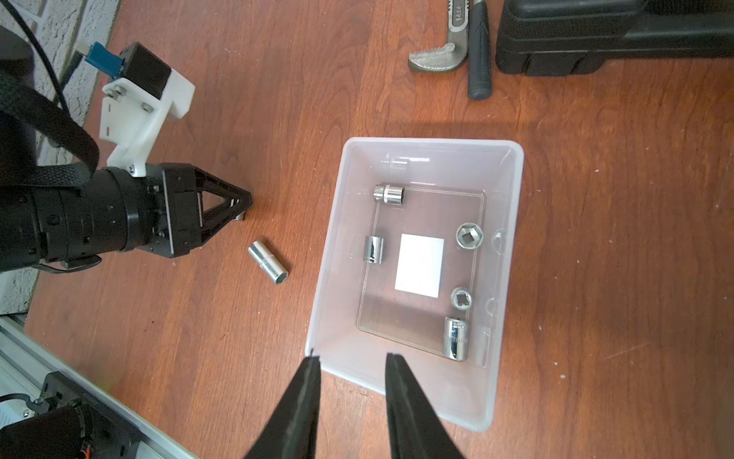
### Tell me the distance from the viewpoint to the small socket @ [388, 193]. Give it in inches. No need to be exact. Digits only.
9

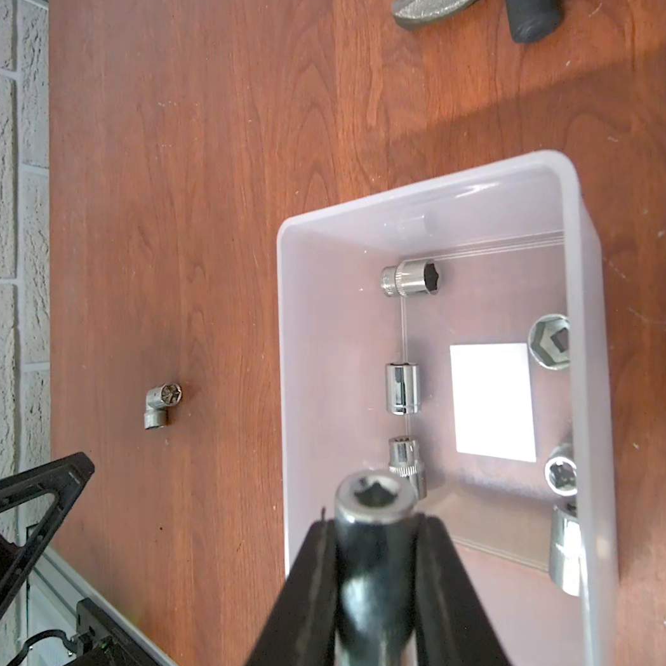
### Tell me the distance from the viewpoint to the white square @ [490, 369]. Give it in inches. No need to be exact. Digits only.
7

